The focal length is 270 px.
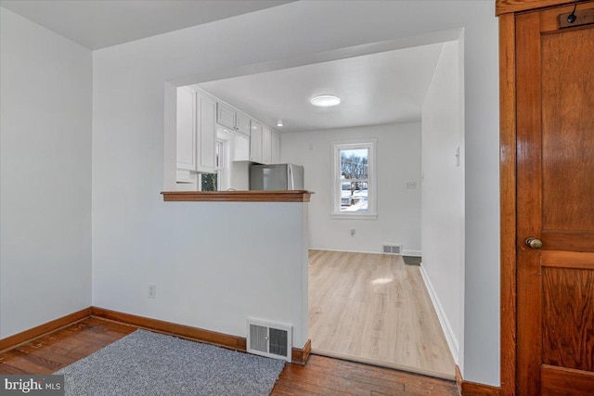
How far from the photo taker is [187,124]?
3.06m

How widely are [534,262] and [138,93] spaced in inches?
118

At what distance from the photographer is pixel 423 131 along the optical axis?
3.88 meters

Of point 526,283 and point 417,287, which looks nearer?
point 526,283

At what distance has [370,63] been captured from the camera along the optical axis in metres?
2.65

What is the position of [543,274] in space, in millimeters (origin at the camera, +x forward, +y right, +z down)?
(1381, 1275, 399)

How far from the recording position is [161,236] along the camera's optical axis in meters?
2.20

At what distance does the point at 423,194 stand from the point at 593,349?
277 centimetres

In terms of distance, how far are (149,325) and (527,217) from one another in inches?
108

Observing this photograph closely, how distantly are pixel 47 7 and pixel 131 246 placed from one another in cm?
183

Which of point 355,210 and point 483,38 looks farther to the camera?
point 355,210

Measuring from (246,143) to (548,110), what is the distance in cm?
374

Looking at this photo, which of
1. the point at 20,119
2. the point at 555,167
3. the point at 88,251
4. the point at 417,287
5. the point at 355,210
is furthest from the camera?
the point at 355,210

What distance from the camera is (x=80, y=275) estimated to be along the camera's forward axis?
7.77 feet

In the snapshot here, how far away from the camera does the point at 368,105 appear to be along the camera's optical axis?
3932mm

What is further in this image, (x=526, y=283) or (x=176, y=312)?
(x=176, y=312)

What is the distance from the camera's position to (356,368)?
68.0 inches

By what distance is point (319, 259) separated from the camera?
4.78m

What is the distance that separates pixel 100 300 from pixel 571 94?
12.0ft

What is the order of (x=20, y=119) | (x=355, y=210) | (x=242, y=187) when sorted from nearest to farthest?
(x=20, y=119) → (x=242, y=187) → (x=355, y=210)

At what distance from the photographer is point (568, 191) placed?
1352 mm

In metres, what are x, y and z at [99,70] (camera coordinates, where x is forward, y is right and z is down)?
(2.43, -1.80, -1.16)

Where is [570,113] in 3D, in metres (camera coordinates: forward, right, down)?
(1.34, 1.38, -0.43)
